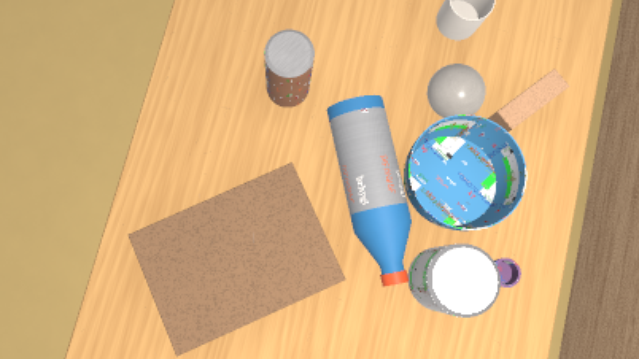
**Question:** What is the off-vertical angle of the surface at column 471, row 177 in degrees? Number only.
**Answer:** 90

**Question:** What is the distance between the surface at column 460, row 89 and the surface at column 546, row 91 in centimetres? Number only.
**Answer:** 10

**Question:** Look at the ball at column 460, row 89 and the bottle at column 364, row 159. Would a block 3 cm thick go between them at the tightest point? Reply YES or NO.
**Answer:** YES

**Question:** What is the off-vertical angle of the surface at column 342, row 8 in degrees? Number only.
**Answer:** 90

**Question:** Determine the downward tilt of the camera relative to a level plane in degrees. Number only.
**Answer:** 81

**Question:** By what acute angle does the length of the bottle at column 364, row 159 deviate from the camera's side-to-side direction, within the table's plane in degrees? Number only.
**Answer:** 78

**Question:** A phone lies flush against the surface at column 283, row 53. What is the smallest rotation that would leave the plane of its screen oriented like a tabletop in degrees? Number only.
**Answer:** 0

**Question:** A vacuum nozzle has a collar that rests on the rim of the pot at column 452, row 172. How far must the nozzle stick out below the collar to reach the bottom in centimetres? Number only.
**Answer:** 7

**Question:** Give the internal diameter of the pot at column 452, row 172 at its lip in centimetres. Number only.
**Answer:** 12

